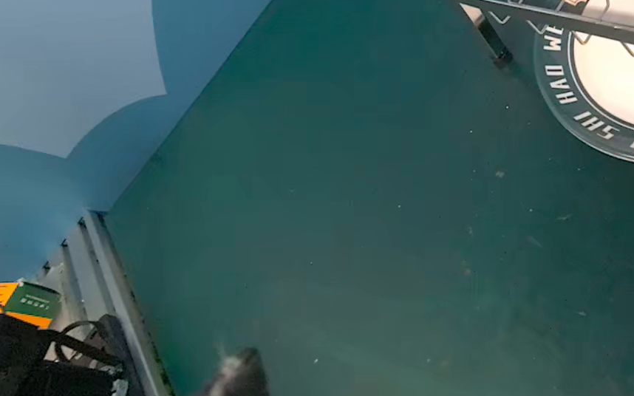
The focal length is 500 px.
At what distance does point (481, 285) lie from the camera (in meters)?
0.305

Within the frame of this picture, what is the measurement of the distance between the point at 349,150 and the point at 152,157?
36.3 cm

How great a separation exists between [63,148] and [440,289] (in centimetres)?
57.1

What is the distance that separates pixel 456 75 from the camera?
0.391 m

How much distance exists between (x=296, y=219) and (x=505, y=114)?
0.206m

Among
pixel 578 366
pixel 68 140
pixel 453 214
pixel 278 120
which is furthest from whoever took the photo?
pixel 68 140

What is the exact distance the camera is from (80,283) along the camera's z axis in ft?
2.284

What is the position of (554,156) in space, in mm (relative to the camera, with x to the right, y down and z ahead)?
(150, -22, 296)

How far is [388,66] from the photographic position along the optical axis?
1.525 ft

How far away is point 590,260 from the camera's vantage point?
0.257 metres

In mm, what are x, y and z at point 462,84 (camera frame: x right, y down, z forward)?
(115, -83, 382)

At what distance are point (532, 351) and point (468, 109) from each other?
0.171 m

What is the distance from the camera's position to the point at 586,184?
0.272 m

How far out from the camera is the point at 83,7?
682 mm

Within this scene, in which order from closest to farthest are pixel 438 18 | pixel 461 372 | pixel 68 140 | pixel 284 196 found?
pixel 461 372, pixel 438 18, pixel 284 196, pixel 68 140

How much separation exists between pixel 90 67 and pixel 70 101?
0.145 ft

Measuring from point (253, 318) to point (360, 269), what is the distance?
0.107 meters

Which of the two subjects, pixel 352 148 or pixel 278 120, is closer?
pixel 352 148

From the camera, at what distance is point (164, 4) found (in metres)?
0.706

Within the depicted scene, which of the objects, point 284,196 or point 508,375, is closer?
point 508,375

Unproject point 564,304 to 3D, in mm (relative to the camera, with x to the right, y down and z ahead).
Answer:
(133, 56, 261)

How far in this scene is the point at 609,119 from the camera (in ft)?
0.859

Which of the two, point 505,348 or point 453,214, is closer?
point 505,348
